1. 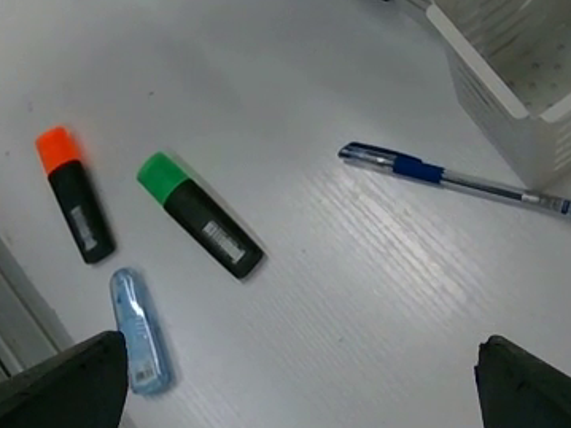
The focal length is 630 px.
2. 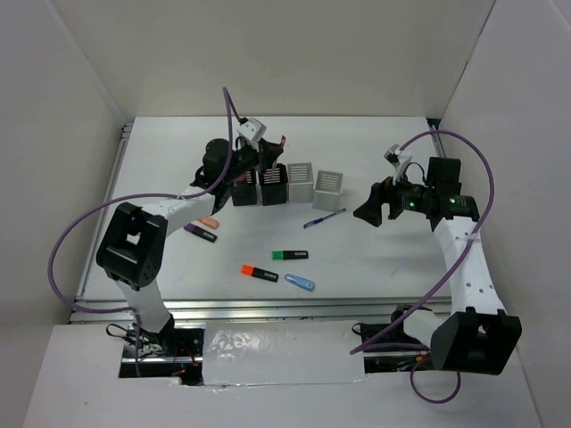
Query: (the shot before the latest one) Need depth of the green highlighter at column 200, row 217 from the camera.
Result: That's 402 millimeters.
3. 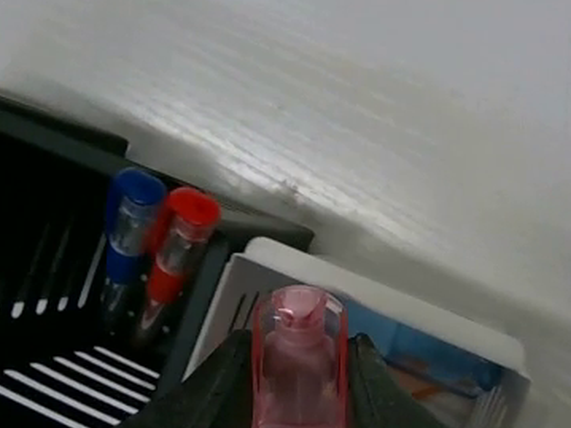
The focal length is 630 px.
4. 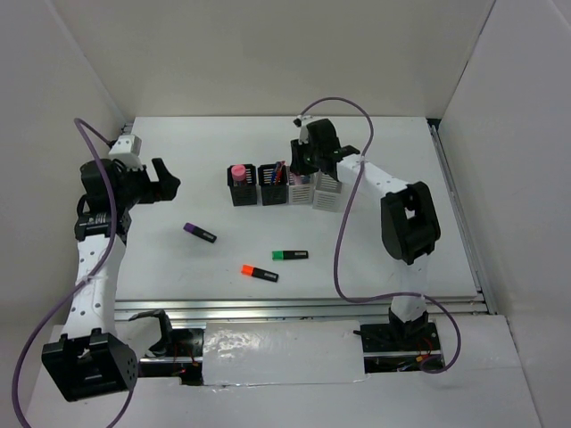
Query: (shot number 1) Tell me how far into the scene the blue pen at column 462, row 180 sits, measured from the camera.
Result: Approximately 356 millimeters.
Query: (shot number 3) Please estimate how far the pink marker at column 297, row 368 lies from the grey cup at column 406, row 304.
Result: The distance is about 29 millimeters.
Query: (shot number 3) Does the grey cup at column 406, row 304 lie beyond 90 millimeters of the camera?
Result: yes
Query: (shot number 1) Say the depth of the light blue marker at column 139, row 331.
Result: Maybe 399 millimeters.
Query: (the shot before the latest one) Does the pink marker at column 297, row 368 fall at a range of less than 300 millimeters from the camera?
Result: yes
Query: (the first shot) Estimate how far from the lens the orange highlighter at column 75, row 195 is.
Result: It's roughly 444 millimeters from the lens.
